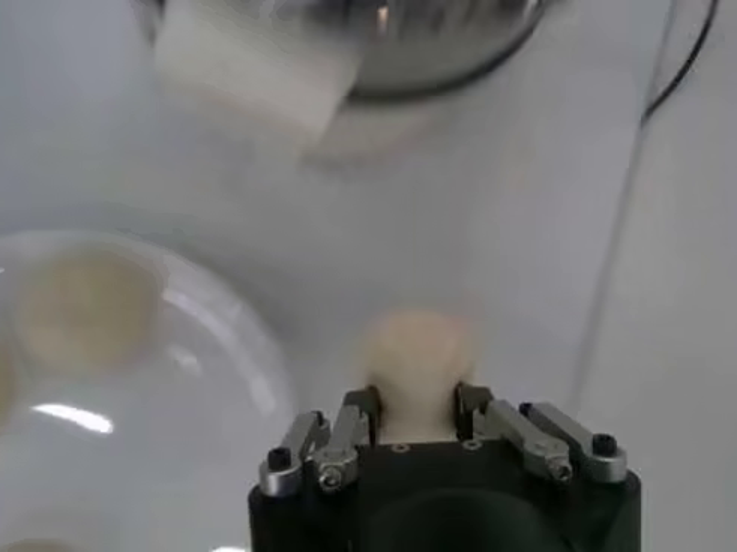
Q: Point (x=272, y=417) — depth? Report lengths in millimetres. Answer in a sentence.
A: The distance between the lens and point (x=272, y=417) is 414 millimeters.
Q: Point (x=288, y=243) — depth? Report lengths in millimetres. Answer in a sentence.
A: The distance between the lens and point (x=288, y=243) is 441 millimeters.
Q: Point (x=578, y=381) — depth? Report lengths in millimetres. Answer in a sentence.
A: The distance between the lens and point (x=578, y=381) is 500 millimeters.
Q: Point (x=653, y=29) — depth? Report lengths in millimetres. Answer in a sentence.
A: The distance between the lens and point (x=653, y=29) is 556 millimeters.
